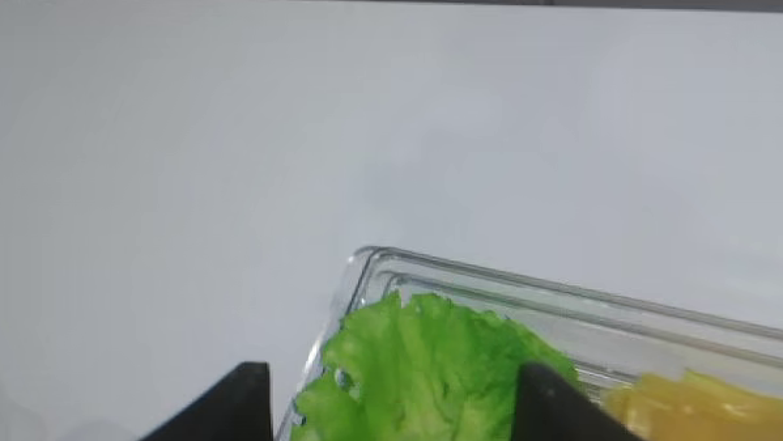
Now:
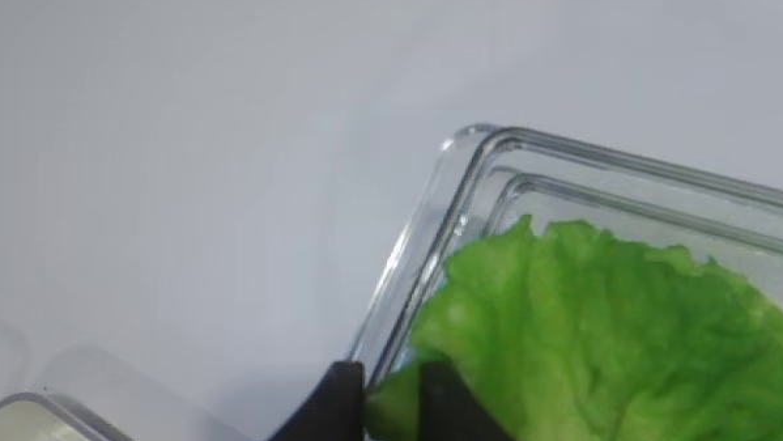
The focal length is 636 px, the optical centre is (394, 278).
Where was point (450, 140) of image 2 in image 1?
[352, 256]
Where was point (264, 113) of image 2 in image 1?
[226, 242]
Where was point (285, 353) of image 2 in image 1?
hidden
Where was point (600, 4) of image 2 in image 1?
[441, 168]
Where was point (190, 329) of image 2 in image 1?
[175, 396]
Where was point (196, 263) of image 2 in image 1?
[179, 349]
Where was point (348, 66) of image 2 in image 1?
[284, 209]
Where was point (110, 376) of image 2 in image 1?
[113, 437]
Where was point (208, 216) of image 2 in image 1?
[186, 316]
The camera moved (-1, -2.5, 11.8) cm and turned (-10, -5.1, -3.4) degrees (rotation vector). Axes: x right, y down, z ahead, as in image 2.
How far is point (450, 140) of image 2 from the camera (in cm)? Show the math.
Same point in image 1: (352, 256)
Lens distortion: small
Without the rotation = (352, 256) rotated by (10, 5.1, 3.4) degrees = (413, 142)
Disparity in x = 413 − 450 = -37 px
Pixels from centre = 413 − 394 = 19 px
Depth = (focal length × move right − pixels from centre × move ahead) / disparity = (636 × (-1) − 19 × 11.8) / (-37) = (-636 − 224.2) / (-37) = -860.2 / (-37) = 23.2 cm
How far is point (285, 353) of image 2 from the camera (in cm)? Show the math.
Same point in image 1: hidden, so can't triangulate
Estimated depth ≈ 24.1 cm
